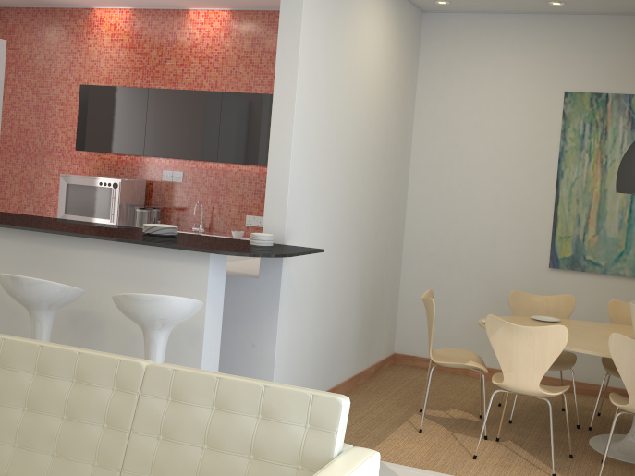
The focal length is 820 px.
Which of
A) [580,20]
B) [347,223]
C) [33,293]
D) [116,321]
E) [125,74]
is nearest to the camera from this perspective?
[33,293]

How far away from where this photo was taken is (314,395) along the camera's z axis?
281 centimetres

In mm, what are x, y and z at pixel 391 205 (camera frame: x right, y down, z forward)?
(632, -276, 6950)

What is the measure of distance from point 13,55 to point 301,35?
5.21 metres

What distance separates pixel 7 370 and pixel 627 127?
5159mm

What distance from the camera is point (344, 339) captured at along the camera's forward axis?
624 cm

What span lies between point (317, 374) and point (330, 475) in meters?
3.26

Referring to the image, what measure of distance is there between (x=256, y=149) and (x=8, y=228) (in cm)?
284

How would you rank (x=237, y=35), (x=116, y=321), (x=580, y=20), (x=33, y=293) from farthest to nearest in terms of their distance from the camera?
(x=237, y=35), (x=580, y=20), (x=116, y=321), (x=33, y=293)

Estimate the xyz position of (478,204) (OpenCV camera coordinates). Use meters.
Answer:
(1.41, -0.29, 7.09)

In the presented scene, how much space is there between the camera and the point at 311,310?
18.4ft

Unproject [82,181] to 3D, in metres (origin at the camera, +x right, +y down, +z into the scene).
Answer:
(-2.28, -0.56, 8.18)

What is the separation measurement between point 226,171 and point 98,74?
5.99 feet

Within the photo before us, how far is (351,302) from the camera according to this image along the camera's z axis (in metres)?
6.30

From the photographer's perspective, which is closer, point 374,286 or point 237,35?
point 374,286

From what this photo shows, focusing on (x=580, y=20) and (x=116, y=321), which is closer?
(x=116, y=321)

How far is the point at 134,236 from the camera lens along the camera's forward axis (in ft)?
16.1

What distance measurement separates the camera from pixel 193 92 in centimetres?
778

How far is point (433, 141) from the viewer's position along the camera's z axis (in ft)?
23.7

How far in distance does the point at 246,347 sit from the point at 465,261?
2648 mm

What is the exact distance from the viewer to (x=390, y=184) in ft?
22.5

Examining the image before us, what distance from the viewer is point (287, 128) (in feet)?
16.6

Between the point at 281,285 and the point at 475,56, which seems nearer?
the point at 281,285
